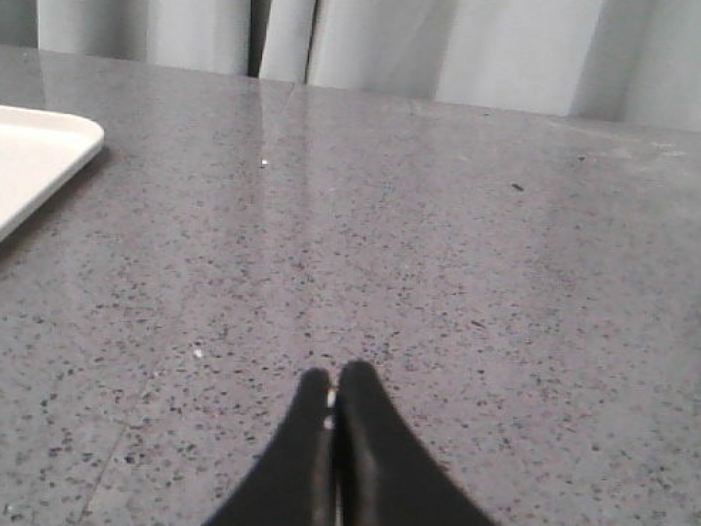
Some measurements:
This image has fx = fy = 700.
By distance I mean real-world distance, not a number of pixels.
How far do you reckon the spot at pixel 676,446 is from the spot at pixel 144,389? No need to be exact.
7 inches

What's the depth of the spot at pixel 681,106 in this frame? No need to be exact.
26 inches

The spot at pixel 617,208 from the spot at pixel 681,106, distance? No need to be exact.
11 inches

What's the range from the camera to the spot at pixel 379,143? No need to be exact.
20 inches

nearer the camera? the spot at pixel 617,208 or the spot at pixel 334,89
the spot at pixel 617,208

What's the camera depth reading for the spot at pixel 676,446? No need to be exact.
10 inches

